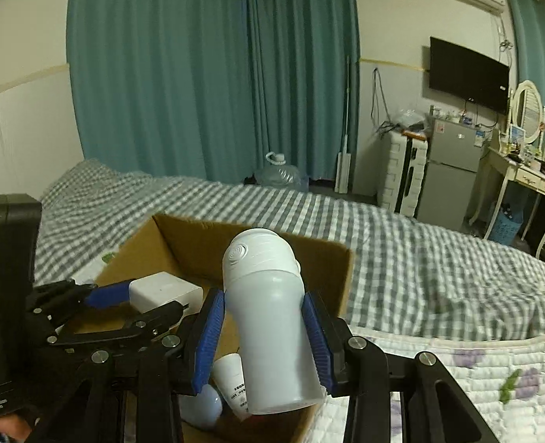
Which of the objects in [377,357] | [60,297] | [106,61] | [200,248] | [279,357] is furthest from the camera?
[106,61]

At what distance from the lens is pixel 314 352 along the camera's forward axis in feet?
0.272

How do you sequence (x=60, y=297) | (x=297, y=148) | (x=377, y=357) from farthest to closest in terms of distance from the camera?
(x=297, y=148) > (x=60, y=297) > (x=377, y=357)

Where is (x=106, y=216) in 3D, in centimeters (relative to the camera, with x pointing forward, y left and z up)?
(40.6, 33.1, 1.3)

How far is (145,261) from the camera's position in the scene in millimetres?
246

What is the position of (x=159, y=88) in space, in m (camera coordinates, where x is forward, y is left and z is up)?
(1.062, 0.595, 0.721)

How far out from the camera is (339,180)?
2.085 meters

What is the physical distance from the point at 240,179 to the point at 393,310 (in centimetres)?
191.1

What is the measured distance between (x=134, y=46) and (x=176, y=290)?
1269mm

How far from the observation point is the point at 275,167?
1.550 metres

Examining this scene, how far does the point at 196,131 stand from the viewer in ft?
4.623

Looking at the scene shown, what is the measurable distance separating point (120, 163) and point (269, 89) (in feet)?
4.791

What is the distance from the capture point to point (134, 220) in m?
0.410

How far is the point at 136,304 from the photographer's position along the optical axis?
0.179 m

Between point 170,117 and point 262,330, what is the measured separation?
4.522ft

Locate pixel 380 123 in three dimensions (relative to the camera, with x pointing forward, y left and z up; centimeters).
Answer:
(168.9, -86.2, 78.5)

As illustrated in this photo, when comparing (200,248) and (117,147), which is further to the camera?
(117,147)

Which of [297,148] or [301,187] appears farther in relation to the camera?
[297,148]

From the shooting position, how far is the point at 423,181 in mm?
1420

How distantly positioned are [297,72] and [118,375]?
7.095ft

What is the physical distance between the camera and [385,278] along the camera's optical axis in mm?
292

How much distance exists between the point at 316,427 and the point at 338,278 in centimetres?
14.8

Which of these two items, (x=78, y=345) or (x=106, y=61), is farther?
(x=106, y=61)
